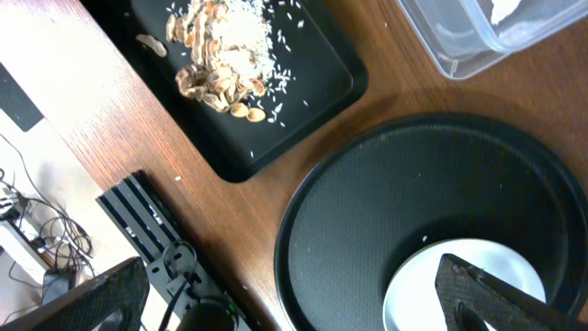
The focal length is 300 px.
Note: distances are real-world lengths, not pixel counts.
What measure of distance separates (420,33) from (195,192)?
1.015 ft

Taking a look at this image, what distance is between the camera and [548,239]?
1.133 feet

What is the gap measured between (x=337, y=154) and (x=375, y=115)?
0.061 meters

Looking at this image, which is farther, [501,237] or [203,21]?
[501,237]

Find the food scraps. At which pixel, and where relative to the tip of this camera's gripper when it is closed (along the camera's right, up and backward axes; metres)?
[225,55], offset (-0.075, 0.154, -0.229)

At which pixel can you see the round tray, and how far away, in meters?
[395,211], 0.349 meters

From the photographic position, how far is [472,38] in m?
0.302

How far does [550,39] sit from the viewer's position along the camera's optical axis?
1.021 ft

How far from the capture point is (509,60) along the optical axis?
317 millimetres

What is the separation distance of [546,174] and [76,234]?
53.36 inches

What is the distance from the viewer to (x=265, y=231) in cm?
36.4

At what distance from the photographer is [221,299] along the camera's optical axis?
35.8cm

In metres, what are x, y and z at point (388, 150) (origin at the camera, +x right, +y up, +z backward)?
(0.105, 0.018, -0.335)

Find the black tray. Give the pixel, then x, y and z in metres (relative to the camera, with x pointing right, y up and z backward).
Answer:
(303,101), at (0.010, 0.072, -0.331)

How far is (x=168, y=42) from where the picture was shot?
328mm

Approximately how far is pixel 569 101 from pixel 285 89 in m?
0.309

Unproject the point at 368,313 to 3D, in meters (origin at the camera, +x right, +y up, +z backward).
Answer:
(0.094, -0.187, -0.377)

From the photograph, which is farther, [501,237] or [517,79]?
[501,237]

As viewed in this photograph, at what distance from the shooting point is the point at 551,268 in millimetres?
351

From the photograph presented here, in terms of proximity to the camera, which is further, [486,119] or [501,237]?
[501,237]
